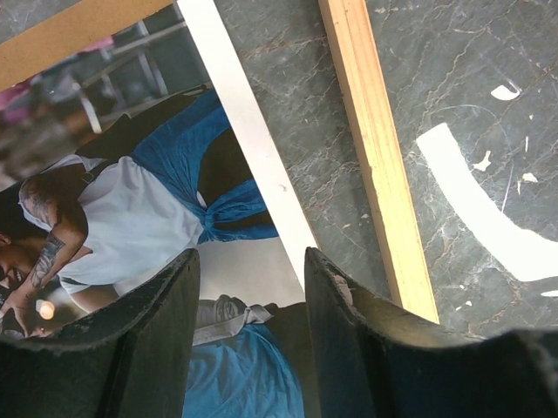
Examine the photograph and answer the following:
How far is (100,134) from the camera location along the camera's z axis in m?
0.186

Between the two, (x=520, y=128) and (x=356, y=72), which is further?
(x=520, y=128)

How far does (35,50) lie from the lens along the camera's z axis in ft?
0.590

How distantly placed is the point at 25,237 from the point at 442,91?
230 mm

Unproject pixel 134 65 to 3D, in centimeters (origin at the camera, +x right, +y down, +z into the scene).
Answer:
(-7.1, -7.1, 18.1)

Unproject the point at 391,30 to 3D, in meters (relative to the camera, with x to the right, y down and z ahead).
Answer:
(0.054, -0.086, 0.186)

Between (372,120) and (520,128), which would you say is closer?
(372,120)

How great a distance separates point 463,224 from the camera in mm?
202

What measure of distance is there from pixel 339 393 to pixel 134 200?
0.145 m

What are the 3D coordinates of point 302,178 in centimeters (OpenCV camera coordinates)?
(1.2, -1.6, 19.7)

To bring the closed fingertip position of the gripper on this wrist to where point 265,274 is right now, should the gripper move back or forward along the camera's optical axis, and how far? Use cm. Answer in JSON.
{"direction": "forward", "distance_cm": 5.1}

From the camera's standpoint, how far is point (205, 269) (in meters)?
0.200

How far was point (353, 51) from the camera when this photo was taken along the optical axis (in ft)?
0.553

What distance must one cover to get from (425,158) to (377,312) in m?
0.132

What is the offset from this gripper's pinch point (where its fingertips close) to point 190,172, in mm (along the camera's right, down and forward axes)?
(-34, -38, 42)

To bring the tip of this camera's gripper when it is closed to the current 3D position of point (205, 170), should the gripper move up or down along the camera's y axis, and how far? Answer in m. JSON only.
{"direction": "up", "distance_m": 0.039}

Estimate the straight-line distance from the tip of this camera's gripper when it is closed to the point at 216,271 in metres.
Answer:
0.058

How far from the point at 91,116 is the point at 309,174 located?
0.377ft

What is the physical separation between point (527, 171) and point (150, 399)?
204 mm

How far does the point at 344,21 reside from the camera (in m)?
0.168

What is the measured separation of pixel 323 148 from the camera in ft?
0.638

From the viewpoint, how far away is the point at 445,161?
196 millimetres

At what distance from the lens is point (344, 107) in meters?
0.191

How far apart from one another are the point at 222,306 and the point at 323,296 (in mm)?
110
